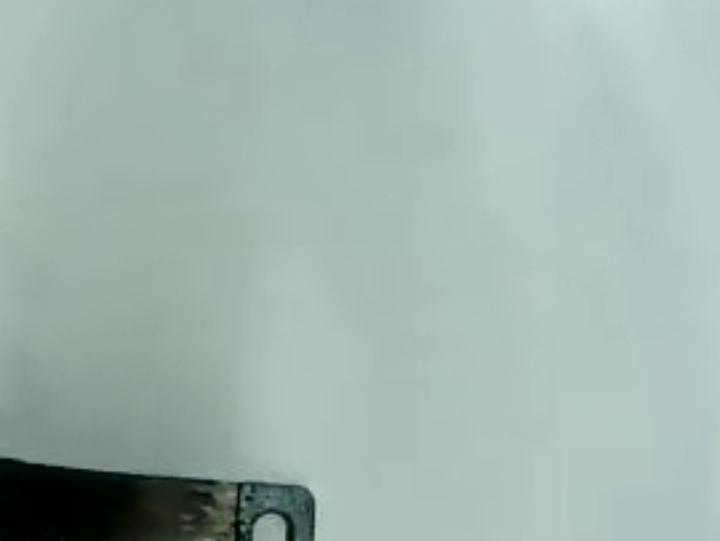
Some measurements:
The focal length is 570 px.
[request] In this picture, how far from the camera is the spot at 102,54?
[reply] In this image, the depth of the spot at 102,54 is roughly 24.0 centimeters.
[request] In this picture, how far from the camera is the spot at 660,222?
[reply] In this image, the depth of the spot at 660,222 is roughly 30.1 centimeters.
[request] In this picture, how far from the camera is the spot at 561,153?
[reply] In this image, the depth of the spot at 561,153 is roughly 29.5 centimeters.
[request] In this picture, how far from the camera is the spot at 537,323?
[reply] In this image, the depth of the spot at 537,323 is roughly 24.4 centimeters.
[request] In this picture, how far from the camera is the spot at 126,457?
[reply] In this image, the depth of the spot at 126,457 is roughly 17.3 centimeters.
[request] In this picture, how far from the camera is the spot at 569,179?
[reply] In this image, the depth of the spot at 569,179 is roughly 28.8 centimeters.
